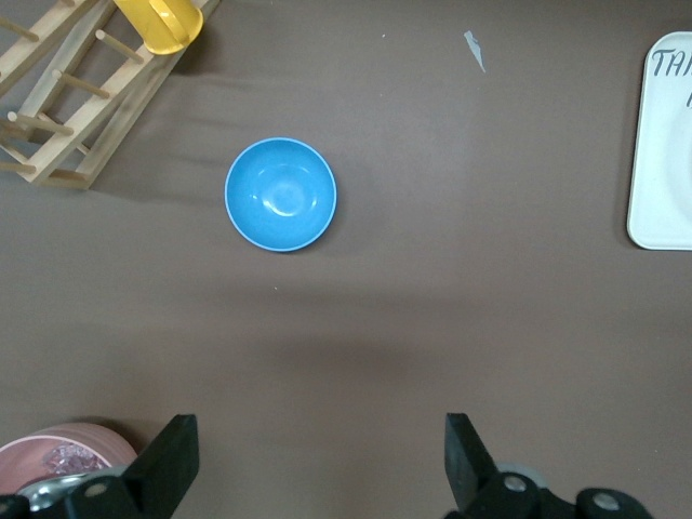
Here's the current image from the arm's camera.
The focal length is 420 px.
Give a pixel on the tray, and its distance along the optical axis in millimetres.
654,195, 537 millimetres
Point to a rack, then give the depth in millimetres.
90,115, 476 millimetres
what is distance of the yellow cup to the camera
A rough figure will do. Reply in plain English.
The camera is 439 millimetres from the yellow cup.
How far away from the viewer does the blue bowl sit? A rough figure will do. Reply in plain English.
Roughly 539 millimetres.
